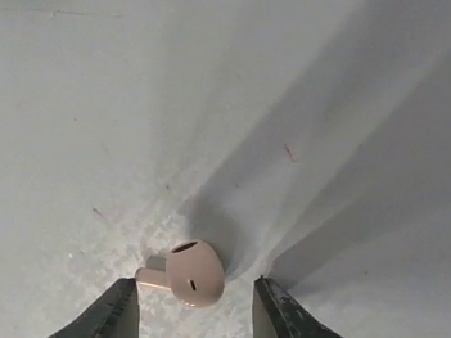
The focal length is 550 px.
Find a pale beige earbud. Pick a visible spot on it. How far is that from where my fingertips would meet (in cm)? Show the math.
Where the fingertips would meet: pixel (195, 288), depth ≈ 14.9 cm
Pale beige earbud: pixel (194, 276), depth ≈ 15.3 cm
Ahead = object depth - fingertip depth = 15.3 - 14.9 = 0.4 cm
Right of the fingertips ≈ 0.0 cm
Down from the fingertips ≈ -0.3 cm
Distance = sqrt(ahead^2 + right^2 + down^2) = sqrt(0.4^2 + 0.0^2 + (-0.3)^2) = 0.5 cm
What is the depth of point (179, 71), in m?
0.128
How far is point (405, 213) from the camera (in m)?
0.121
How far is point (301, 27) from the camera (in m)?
0.111
